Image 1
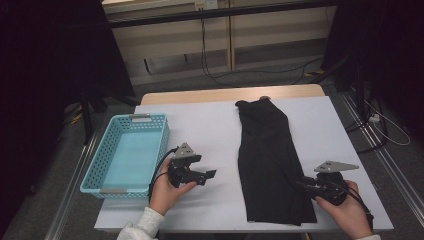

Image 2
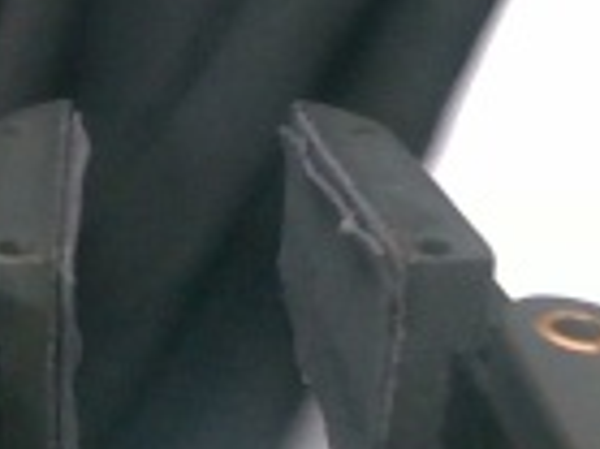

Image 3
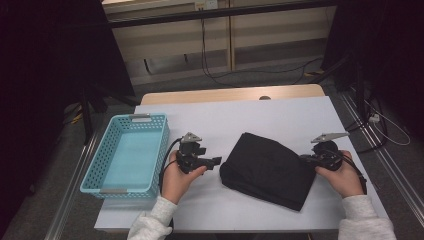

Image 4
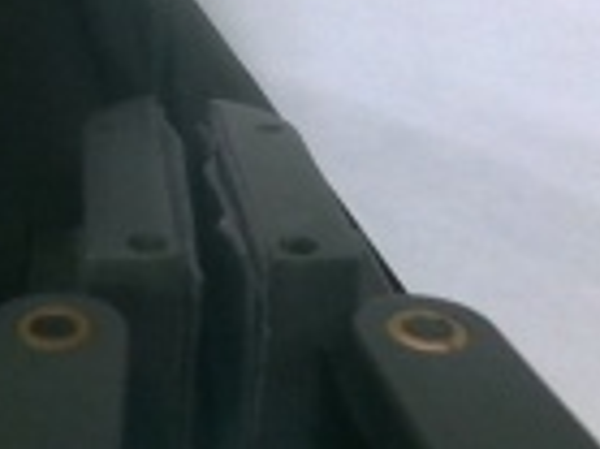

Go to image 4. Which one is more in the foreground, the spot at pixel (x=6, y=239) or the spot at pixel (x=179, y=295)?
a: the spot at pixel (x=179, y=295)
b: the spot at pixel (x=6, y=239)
a
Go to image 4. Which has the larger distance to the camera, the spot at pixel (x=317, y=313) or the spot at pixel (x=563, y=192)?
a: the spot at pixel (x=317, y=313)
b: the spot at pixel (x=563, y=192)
b
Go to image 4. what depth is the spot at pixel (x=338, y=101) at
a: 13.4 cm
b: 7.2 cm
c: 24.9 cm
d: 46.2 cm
a
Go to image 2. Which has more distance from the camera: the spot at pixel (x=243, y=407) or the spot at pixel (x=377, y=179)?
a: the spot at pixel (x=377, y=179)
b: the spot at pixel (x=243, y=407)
b
